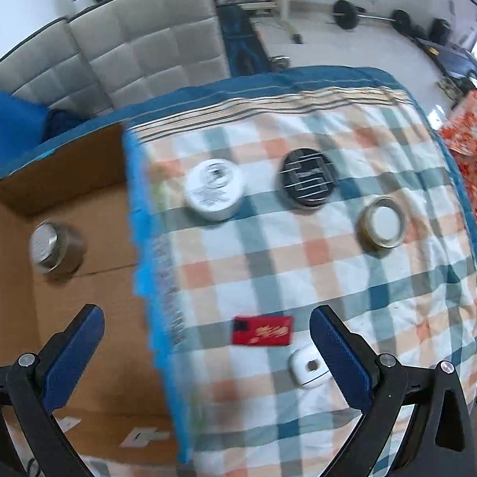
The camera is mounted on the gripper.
[request] whats closer to the camera the gold-rimmed tin near 384,227 or the box near 79,291
[reply] The gold-rimmed tin
[request] Please report the distance between the lens and the red card near 262,330. [centimetres] Round it.
[reply] 27 centimeters
[request] I'd like the distance from the camera to the black round tin near 309,182. [centimetres] Round it.
[reply] 27 centimeters
[request] Tell me how far into the scene the grey padded headboard near 136,55 sits, measured from the camera. [centimetres] Round it.
[reply] 56 centimeters
[request] Can you estimate how wide the white round tin near 215,195 actually is? [centimetres] Round it.
[reply] 7 centimeters
[request] From where this photo was taken, how far away is the white round tin near 215,195? [centimetres] Round it.
[reply] 28 centimeters
[request] Depth reading at the small white case near 308,369? [centimetres] Round it.
[reply] 24 centimeters
